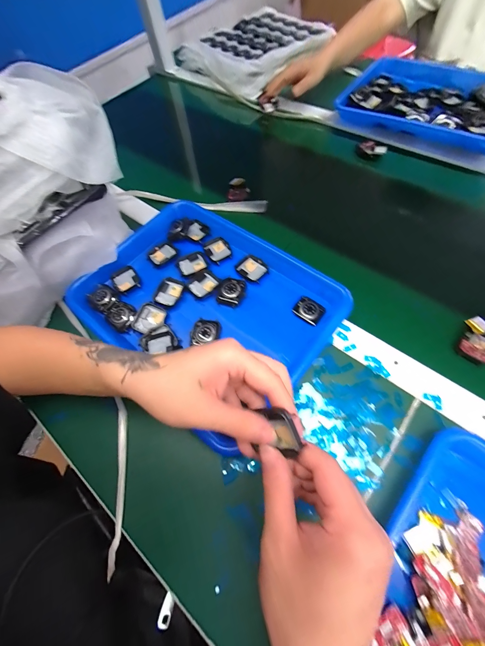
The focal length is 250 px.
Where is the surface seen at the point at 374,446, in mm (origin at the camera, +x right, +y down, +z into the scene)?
(141, 132, 269)

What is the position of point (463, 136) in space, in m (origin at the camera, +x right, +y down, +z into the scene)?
(0.380, -0.323, 0.434)

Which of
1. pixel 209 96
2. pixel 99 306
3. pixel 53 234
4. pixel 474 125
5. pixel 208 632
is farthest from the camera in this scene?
pixel 209 96

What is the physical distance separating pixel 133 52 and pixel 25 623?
1.865 metres

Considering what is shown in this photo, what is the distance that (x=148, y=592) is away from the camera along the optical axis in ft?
0.917

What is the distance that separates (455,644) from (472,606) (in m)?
0.031

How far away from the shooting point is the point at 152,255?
398 mm

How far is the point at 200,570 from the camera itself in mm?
244

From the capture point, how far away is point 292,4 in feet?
4.281

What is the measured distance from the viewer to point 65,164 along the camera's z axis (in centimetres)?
27.5

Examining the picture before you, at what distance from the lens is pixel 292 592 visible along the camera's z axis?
13.6cm

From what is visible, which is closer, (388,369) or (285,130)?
(388,369)

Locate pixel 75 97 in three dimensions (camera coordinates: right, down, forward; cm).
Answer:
(-18.5, -25.0, 27.9)

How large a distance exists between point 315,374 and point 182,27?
69.75 inches

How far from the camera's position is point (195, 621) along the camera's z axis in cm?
22.4

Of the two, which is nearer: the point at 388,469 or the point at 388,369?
the point at 388,469

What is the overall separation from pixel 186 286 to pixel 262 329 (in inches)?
5.07

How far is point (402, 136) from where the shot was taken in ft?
1.553

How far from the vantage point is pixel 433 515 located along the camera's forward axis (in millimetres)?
235

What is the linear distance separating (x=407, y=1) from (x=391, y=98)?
0.284 meters

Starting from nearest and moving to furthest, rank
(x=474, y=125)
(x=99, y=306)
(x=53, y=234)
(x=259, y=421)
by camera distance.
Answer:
(x=259, y=421)
(x=53, y=234)
(x=99, y=306)
(x=474, y=125)

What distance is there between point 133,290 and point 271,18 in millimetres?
851

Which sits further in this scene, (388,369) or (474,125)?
(474,125)
